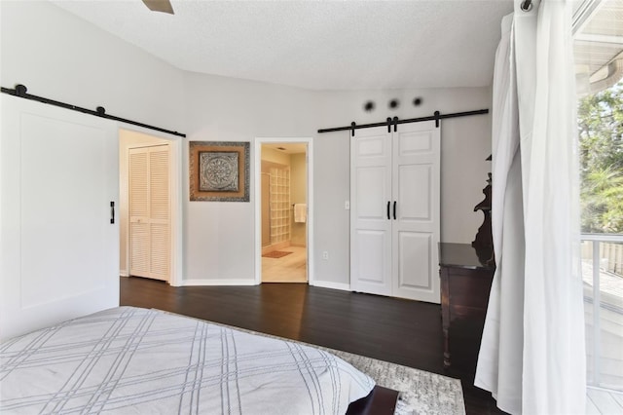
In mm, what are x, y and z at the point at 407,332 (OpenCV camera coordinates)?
(850, 1109, 2451)

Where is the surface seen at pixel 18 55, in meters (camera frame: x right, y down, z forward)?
(-2.29, -1.19, 2.16)

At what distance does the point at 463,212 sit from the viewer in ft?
10.4

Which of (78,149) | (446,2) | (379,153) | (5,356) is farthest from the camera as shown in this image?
(379,153)

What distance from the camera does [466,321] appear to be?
183 centimetres

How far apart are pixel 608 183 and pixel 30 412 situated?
2.24 meters

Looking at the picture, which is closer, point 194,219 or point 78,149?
point 78,149

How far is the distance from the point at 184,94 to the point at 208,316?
2.87 meters

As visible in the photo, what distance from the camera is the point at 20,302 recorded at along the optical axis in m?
2.11

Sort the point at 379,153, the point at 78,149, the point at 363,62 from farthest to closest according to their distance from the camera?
the point at 379,153 → the point at 363,62 → the point at 78,149

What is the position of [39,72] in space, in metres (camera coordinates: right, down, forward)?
(-2.25, -1.11, 2.29)

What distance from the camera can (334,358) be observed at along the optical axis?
3.68 ft

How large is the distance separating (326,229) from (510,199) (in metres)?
2.52

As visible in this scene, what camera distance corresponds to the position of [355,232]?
3641 millimetres

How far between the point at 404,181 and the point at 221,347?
9.31 ft

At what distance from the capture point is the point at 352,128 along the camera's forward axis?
363 cm

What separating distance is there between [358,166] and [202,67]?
2.35m

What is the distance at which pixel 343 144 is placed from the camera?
3719 millimetres

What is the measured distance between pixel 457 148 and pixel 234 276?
328 centimetres

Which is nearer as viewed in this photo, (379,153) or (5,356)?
(5,356)

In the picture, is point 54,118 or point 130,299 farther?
point 130,299

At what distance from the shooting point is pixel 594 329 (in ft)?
4.41

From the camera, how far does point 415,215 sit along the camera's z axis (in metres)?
3.33
